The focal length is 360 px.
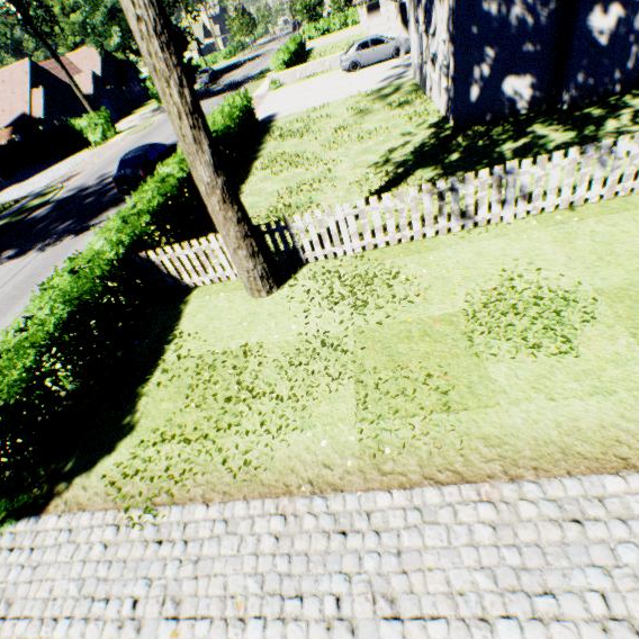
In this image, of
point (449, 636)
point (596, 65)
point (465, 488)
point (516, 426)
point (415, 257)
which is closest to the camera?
point (449, 636)

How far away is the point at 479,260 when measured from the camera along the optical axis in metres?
7.19

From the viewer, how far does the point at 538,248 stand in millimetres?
6983

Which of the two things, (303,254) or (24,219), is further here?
(24,219)

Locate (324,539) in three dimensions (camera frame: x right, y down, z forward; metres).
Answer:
(0.06, 2.62, 4.26)

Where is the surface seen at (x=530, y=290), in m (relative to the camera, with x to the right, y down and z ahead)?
(3.62, -0.49, 6.17)

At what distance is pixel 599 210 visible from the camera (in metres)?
7.30

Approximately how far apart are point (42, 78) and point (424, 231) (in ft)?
168

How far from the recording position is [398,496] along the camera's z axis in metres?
4.38

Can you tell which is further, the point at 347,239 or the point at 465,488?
the point at 347,239

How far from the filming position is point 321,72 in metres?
29.5

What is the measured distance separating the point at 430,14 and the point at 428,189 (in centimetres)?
1064

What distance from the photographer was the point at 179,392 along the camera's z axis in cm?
677

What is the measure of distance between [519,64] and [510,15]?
1.35m

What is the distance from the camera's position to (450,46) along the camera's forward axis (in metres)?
11.0

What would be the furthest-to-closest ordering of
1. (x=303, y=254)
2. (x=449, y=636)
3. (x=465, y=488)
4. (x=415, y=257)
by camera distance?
(x=303, y=254), (x=415, y=257), (x=465, y=488), (x=449, y=636)

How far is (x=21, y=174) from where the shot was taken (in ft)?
110

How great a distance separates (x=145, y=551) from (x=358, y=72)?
29.3 meters

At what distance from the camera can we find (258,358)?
22.5 feet

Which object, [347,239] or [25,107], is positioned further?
[25,107]

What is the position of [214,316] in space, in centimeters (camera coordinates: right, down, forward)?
(-241, -6, 827)

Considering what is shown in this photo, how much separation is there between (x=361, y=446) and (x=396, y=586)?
1635 mm

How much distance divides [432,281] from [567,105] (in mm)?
9204
